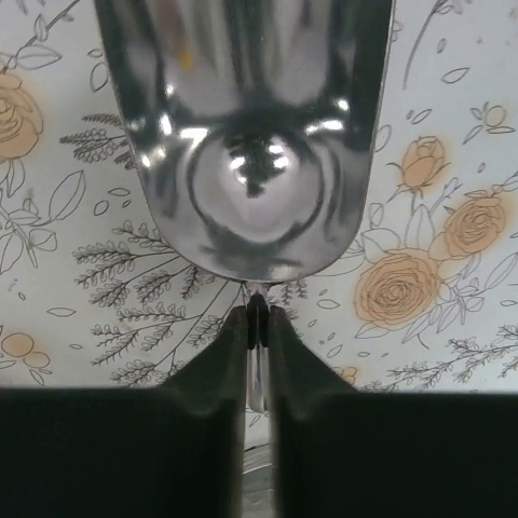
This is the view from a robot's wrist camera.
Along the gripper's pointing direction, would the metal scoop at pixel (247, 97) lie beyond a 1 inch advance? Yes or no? no
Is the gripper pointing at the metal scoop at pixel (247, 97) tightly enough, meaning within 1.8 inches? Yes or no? no
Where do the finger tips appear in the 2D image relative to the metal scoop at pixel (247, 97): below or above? below
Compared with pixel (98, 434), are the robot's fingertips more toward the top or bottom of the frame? top
